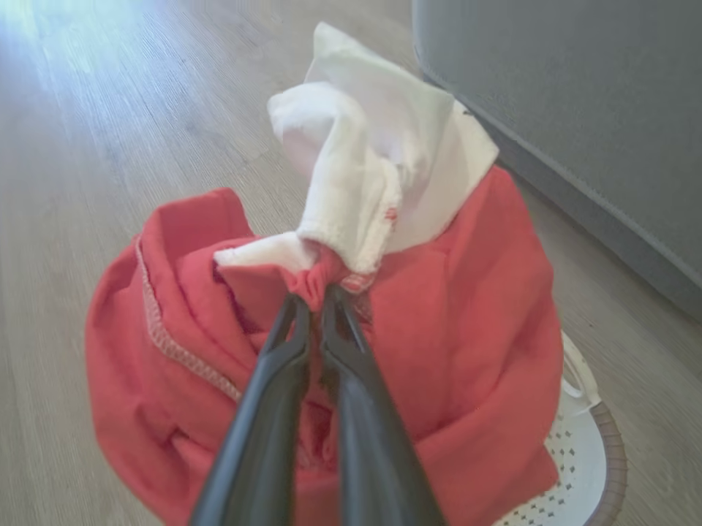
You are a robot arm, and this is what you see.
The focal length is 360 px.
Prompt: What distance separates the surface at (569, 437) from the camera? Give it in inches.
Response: ~10.8 in

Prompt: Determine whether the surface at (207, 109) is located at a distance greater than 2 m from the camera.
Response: no

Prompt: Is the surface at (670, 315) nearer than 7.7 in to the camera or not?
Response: no

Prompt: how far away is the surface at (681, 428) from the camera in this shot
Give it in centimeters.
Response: ~38.9 cm

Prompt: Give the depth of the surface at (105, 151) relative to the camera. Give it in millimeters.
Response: ~684 mm

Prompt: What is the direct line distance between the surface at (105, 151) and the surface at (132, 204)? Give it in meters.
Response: ~0.178 m

